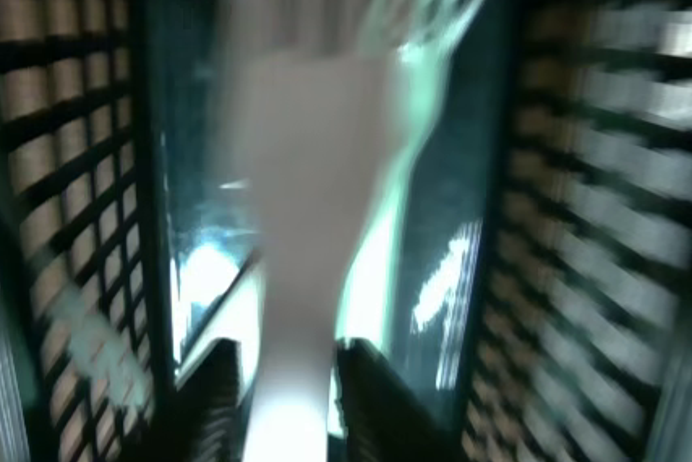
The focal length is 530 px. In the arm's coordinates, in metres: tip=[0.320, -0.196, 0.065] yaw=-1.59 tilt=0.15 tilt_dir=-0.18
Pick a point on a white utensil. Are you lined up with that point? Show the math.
White utensil: at (303, 145)
Going straight down, the gripper lands at: (275, 237)
Offset right in the image ≈ 0.007 m
Offset up in the image ≈ 0.026 m
Image right, in the arm's axes = (cos(yaw), sin(yaw)) = (cos(-1.59), sin(-1.59)) = (-0.019, -1.000)
Image up, in the arm's axes = (-sin(yaw), cos(yaw)) = (1.000, -0.019)
Move = offset right · image right + offset up · image up = 0.007 · (-0.019, -1.000) + 0.026 · (1.000, -0.019) = (0.026, -0.007) m
Target = tip + move = (0.320, -0.196) + (0.026, -0.007) = (0.346, -0.203) m
Length of the move = √(0.026² + (-0.007)²) = 0.027 m
Lined up (within 0.02 m)? 0.027 ≥ 0.02, so no
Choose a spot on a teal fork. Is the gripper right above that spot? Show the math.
Teal fork: at (418, 80)
Going straight down, the gripper lands at: (275, 237)
Offset right in the image ≈ 0.038 m
Offset up in the image ≈ 0.044 m
Image right, in the arm's axes = (cos(yaw), sin(yaw)) = (cos(-1.59), sin(-1.59)) = (-0.019, -1.000)
Image up, in the arm's axes = (-sin(yaw), cos(yaw)) = (1.000, -0.019)
Move = offset right · image right + offset up · image up = 0.038 · (-0.019, -1.000) + 0.044 · (1.000, -0.019) = (0.043, -0.039) m
Target = tip + move = (0.320, -0.196) + (0.043, -0.039) = (0.363, -0.235) m
Length of the move = √(0.043² + (-0.039)²) = 0.058 m
Lined up (within 0.02 m)? 0.058 ≥ 0.02, so no
